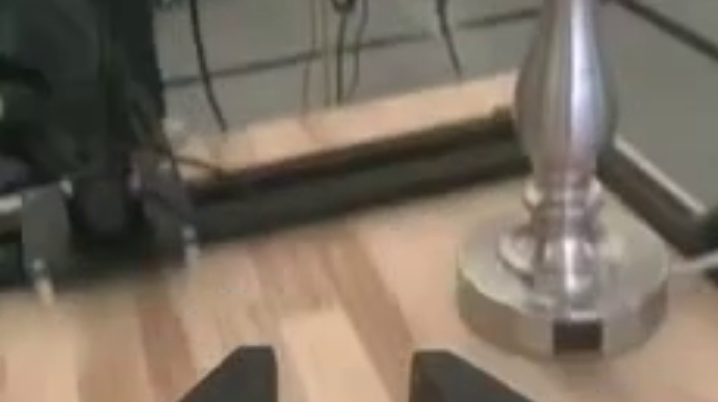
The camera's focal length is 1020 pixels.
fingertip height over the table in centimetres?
32.8
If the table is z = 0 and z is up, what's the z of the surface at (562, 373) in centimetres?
0.0
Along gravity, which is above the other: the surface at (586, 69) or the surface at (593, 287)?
surface at (586, 69)
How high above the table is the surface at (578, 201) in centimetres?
7.7
